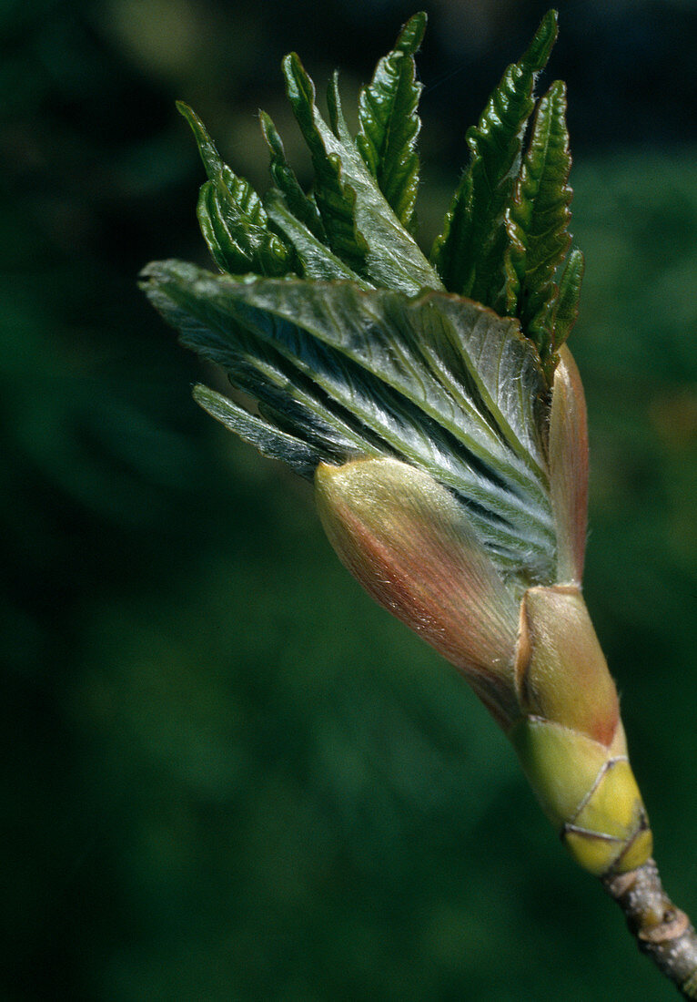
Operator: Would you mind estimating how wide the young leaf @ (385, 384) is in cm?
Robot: 1.6 cm
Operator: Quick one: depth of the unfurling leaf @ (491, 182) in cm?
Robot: 9.5 cm
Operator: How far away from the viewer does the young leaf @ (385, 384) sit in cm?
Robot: 9.7 cm
